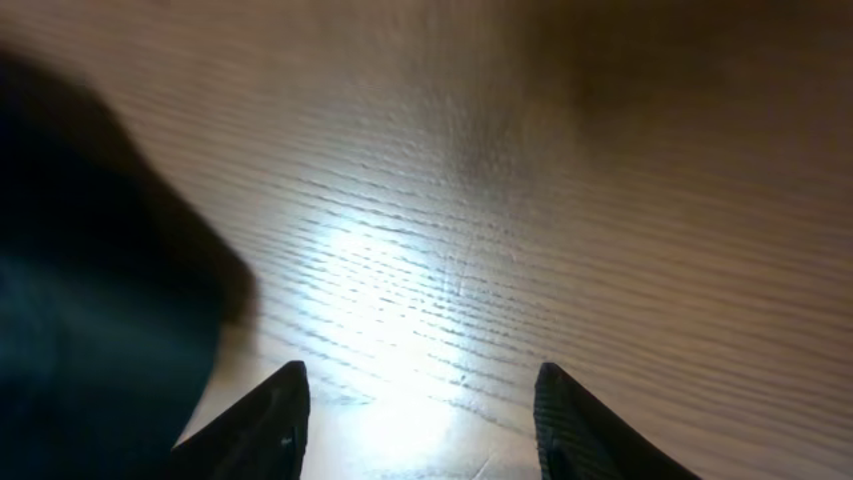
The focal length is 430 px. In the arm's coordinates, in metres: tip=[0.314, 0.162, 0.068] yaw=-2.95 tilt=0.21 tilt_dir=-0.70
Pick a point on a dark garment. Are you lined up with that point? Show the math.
Dark garment: pixel (92, 294)
Where the gripper would land: (449, 276)
Error right in the picture ≈ -0.140 m
Error up in the picture ≈ -0.008 m
Picture right, in the arm's axes = (cos(yaw), sin(yaw)) = (cos(-2.95), sin(-2.95)) = (-0.982, -0.190)
Picture up, in the arm's axes = (-sin(yaw), cos(yaw)) = (0.190, -0.982)
Move = error right × picture right + error up × picture up = -0.140 × (-0.982, -0.190) + (-0.008) × (0.190, -0.982) = (0.136, 0.034) m
Target = tip + move = (0.314, 0.162) + (0.136, 0.034) = (0.450, 0.196) m
Distance to move = √(0.136² + 0.034²) = 0.140 m
Lined up (within 0.02 m)? 0.140 ≥ 0.02, so no
